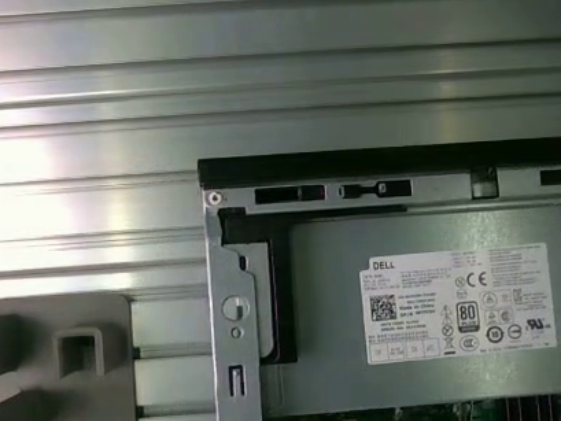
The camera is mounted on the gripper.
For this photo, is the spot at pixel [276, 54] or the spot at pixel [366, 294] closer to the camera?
the spot at pixel [366, 294]
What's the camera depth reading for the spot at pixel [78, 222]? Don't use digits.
fourteen inches
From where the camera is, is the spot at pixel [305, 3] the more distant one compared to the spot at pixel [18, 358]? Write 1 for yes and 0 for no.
1
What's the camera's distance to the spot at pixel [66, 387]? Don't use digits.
fourteen inches
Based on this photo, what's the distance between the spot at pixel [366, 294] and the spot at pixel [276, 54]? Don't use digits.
nine inches
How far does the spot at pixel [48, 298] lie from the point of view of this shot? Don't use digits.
fourteen inches
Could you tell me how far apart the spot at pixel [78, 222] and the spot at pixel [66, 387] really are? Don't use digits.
four inches
